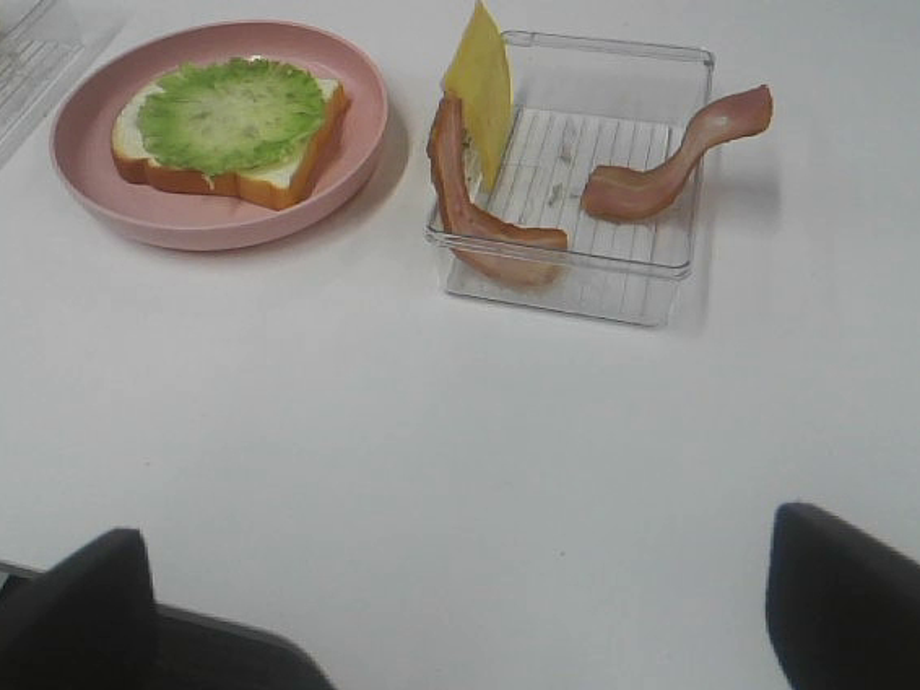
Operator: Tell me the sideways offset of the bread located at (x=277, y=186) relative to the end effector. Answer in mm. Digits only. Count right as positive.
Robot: -90
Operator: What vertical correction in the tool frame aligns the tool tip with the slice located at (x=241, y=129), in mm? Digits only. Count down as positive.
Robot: -28
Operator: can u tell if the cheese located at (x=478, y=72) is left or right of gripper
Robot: right
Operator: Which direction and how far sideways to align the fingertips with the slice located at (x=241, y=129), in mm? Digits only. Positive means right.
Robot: -113
